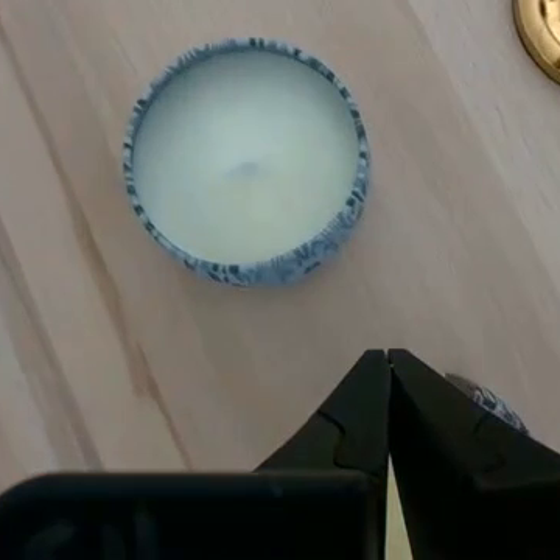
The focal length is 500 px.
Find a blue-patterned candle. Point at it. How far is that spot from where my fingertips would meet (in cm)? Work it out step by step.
Where the fingertips would meet: at (384, 368), depth ≈ 10.9 cm
Blue-patterned candle: at (248, 161), depth ≈ 12.7 cm
Forward = object depth − fingertip depth = 12.7 − 10.9 = 1.8 cm
Right of the fingertips ≈ -3.3 cm
Down from the fingertips ≈ -4.9 cm
Straight-line distance = √(forward² + right² + down²) = √(1.8² + (-3.3)² + (-4.9)²) = 6.2 cm
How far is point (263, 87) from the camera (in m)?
0.127
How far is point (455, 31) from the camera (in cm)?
16.2
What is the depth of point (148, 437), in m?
0.296
